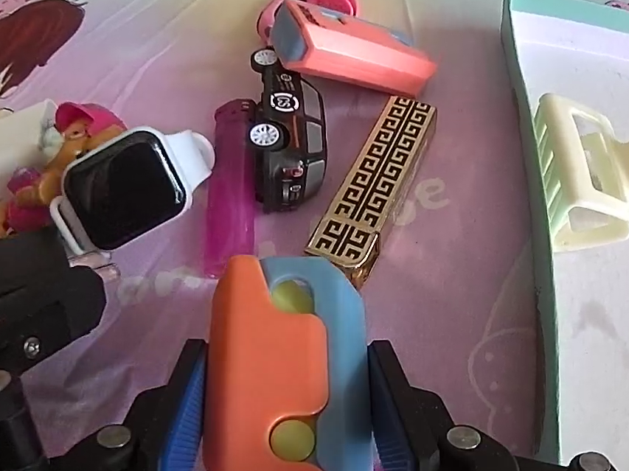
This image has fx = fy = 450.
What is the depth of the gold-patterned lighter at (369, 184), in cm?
15.8
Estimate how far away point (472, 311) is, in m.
0.140
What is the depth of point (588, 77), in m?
0.184
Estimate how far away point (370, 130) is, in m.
0.188
